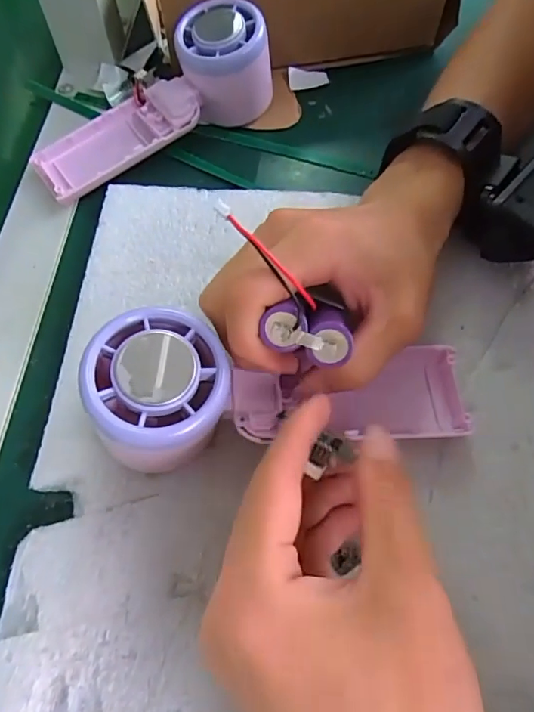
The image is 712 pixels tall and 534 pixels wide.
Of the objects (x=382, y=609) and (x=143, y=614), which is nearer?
(x=382, y=609)

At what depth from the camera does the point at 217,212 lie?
28.4 centimetres

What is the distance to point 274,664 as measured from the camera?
0.14m

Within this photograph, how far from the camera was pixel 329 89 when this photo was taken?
0.34 m

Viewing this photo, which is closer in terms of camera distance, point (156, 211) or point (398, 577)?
point (398, 577)

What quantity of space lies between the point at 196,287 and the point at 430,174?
13.3 centimetres

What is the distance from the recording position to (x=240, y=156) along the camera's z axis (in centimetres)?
31.9

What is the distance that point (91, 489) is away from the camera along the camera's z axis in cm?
21.9

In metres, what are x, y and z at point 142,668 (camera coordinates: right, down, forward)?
(-0.047, 0.116, 0.195)

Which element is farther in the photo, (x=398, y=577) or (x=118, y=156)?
(x=118, y=156)

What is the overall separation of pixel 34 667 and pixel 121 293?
0.542ft

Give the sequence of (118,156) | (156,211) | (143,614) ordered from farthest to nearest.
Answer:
(118,156), (156,211), (143,614)

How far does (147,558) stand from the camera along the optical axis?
0.21 metres

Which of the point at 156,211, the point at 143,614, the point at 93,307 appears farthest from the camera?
the point at 156,211

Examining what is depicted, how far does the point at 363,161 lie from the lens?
31.3 cm

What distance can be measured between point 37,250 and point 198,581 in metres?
0.20

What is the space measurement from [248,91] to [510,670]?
0.32m

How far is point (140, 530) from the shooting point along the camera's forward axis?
0.699 ft

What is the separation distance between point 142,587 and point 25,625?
0.155 ft

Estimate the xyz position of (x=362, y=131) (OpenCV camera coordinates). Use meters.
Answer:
(0.064, -0.153, 0.326)

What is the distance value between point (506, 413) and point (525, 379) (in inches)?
0.84

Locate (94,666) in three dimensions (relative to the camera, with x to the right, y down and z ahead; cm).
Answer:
(-6.6, 11.5, 19.4)

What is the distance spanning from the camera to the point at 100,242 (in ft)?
0.90
